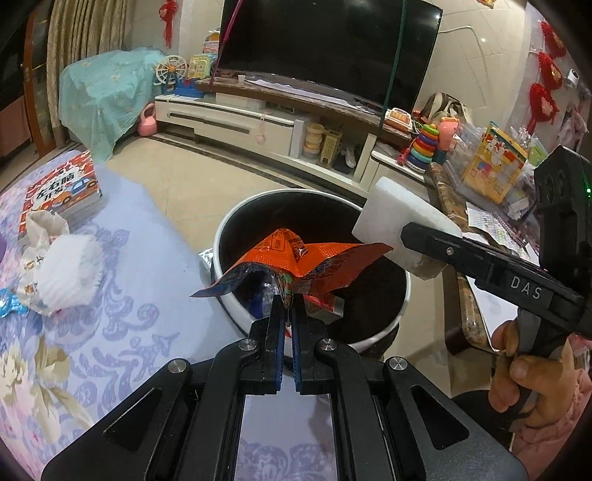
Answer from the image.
- What distance separates the spot at 150,190 from the camera (mm)? Number only.
= 1029
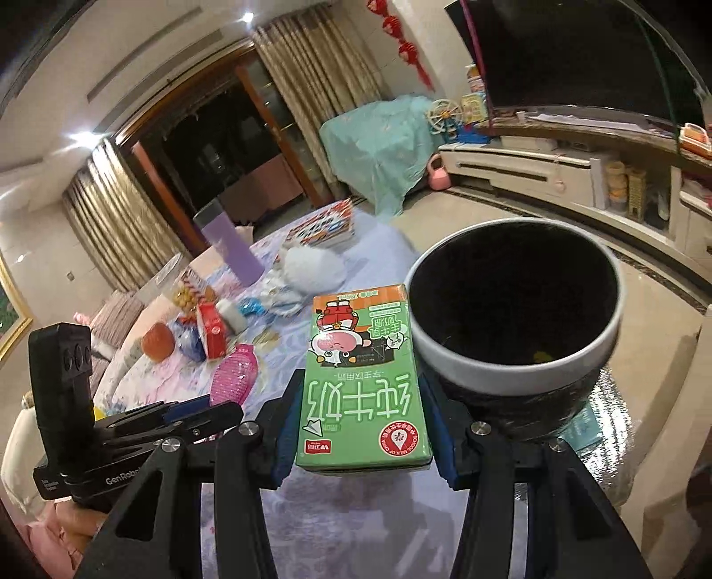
- What distance separates the spot at 138,286 from the camera (mm)? Number only.
= 2269
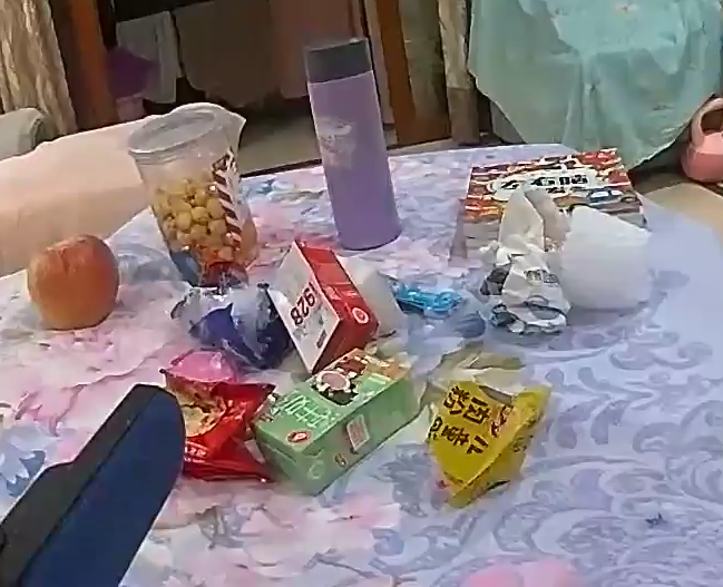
- What distance separates the spot at 340,468 from the camera (mm)? Number only.
= 364
